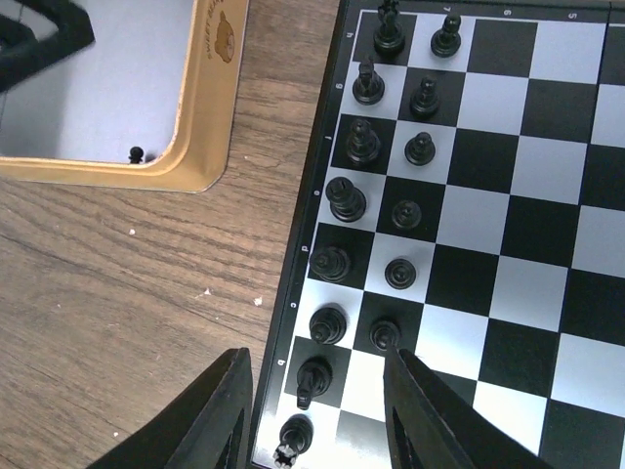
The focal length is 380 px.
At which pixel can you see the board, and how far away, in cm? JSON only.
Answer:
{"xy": [508, 166], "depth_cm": 19.5}

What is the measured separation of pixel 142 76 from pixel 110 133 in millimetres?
45

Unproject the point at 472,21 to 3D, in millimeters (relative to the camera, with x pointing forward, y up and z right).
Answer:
(208, 117, 89)

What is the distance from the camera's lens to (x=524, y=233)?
0.189 m

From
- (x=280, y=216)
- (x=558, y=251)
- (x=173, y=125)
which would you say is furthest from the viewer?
(x=173, y=125)

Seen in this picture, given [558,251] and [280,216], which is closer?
[558,251]

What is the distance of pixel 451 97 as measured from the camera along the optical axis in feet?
0.672

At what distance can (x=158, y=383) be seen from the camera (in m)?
0.238

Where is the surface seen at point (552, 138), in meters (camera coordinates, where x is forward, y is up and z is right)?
(0.192, 0.049, 0.123)

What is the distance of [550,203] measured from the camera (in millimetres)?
189

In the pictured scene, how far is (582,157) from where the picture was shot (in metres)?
0.188

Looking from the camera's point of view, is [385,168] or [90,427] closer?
[385,168]

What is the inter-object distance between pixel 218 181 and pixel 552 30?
0.675 ft

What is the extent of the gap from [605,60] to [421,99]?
94mm

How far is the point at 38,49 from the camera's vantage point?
0.489ft

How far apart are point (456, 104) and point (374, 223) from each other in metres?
0.078

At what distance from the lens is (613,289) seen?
179 millimetres

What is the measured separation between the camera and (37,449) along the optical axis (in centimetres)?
24.9
